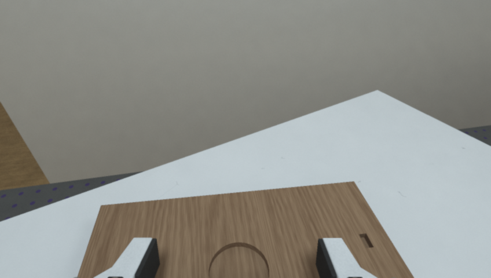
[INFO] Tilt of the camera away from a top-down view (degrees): 52
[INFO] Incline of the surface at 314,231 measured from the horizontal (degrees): 0
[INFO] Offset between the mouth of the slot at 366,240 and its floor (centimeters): 0.4
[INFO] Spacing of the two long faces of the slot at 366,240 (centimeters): 0.5
